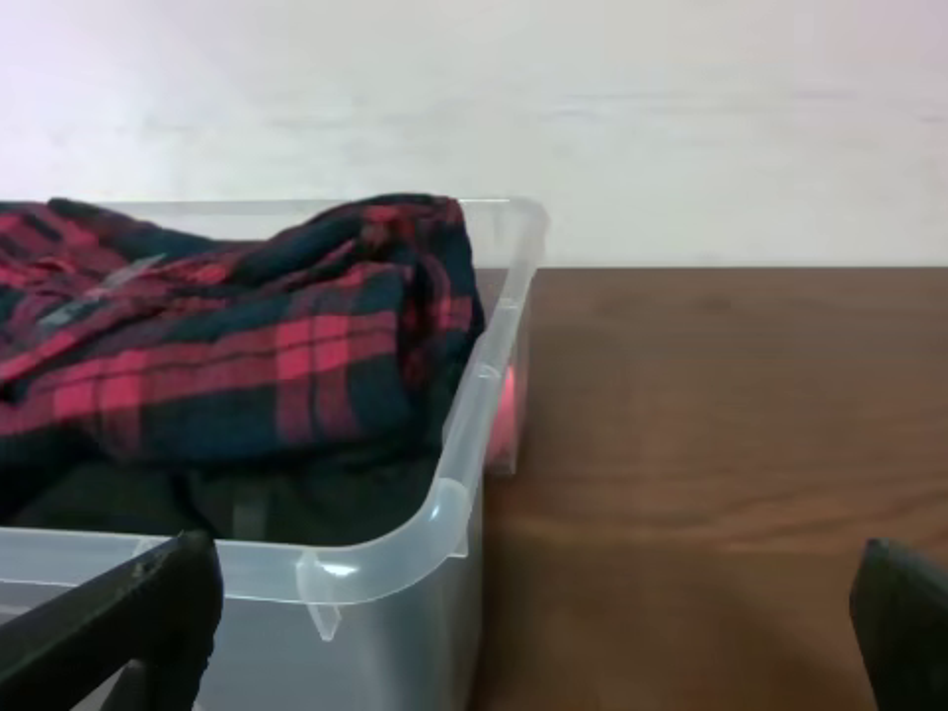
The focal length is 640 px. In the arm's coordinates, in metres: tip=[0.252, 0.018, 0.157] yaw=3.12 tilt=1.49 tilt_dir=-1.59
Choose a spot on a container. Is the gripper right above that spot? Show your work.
Container: pixel (350, 621)
Going straight down, the gripper lands: below the picture
Offset right in the picture ≈ -0.050 m
Offset up in the picture ≈ 0.037 m
Picture right, in the arm's axes = (cos(yaw), sin(yaw)) = (cos(3.12), sin(3.12)) = (-1.000, 0.022)
Picture up, in the arm's axes = (-sin(yaw), cos(yaw)) = (-0.022, -1.000)
Move = offset right × picture right + offset up × picture up = -0.050 × (-1.000, 0.022) + 0.037 × (-0.022, -1.000) = (0.049, -0.038) m
Target = tip + move = (0.252, 0.018) + (0.049, -0.038) = (0.301, -0.020) m
Distance to move = √(0.049² + (-0.038)²) = 0.062 m
Lined up (within 0.02 m)? 0.062 ≥ 0.02, so no
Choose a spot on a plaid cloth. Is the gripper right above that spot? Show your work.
Plaid cloth: pixel (131, 342)
Going straight down, the gripper lands: below the picture
Offset right in the picture ≈ -0.166 m
Offset up in the picture ≈ 0.158 m
Picture right, in the arm's axes = (cos(yaw), sin(yaw)) = (cos(3.12), sin(3.12)) = (-1.000, 0.022)
Picture up, in the arm's axes = (-sin(yaw), cos(yaw)) = (-0.022, -1.000)
Move = offset right × picture right + offset up × picture up = -0.166 × (-1.000, 0.022) + 0.158 × (-0.022, -1.000) = (0.163, -0.162) m
Target = tip + move = (0.252, 0.018) + (0.163, -0.162) = (0.415, -0.144) m
Distance to move = √(0.163² + (-0.162)²) = 0.230 m
Lined up (within 0.02 m)? 0.230 ≥ 0.02, so no
